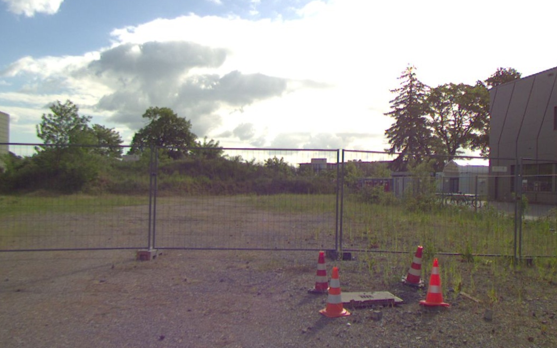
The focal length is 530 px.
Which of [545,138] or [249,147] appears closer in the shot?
[249,147]

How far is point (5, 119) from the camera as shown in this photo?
75631 millimetres

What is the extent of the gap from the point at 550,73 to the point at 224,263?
38.4 m

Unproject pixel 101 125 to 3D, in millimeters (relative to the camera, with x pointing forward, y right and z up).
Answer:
(73122, -24358, 6346)

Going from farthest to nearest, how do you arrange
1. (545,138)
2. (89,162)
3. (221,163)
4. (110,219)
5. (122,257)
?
(221,163) → (89,162) → (545,138) → (110,219) → (122,257)

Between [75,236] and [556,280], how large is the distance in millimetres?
10079

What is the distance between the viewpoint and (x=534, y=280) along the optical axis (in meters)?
7.96

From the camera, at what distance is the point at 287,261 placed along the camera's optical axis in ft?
29.0

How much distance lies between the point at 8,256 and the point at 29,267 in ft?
5.01

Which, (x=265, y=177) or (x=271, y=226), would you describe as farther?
(x=265, y=177)

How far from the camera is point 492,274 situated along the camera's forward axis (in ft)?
26.5

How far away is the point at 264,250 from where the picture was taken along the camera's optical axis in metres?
10.5

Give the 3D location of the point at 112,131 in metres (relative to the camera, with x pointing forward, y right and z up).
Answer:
(73.10, -22.92, 5.58)

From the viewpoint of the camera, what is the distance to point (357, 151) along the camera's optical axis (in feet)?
32.7

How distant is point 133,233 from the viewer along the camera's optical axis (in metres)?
13.6

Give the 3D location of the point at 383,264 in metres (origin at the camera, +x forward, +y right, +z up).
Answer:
(8.71, 1.73, -1.45)

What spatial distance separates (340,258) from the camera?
9322 mm

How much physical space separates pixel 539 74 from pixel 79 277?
41737 mm

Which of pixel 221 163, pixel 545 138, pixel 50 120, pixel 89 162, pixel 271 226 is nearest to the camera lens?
pixel 271 226

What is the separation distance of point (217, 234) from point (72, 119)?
37.0 m

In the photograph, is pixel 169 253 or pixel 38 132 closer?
pixel 169 253

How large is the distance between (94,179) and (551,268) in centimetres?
4328

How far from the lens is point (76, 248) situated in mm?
9544
